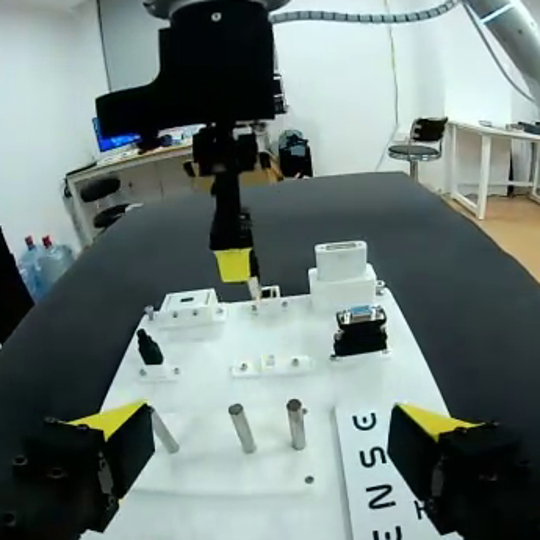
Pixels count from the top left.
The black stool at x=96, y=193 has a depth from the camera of 194 cm.
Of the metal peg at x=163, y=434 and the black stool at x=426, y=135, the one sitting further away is the black stool.
